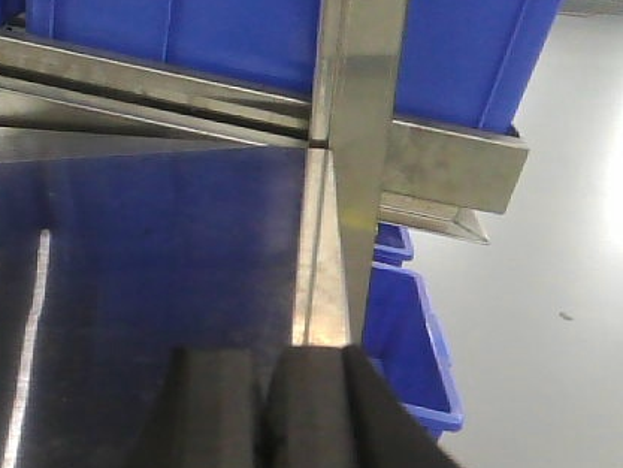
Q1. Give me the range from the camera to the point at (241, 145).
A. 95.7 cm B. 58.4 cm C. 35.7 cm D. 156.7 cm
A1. B

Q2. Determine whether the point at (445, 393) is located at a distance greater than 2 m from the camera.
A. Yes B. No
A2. B

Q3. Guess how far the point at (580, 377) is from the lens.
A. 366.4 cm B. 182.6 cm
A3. B

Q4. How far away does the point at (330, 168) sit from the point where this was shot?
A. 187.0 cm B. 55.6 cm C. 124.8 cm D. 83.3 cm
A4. B

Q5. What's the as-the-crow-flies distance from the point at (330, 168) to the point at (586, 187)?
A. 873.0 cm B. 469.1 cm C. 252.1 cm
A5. C

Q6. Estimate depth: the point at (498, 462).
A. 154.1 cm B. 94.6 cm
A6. A

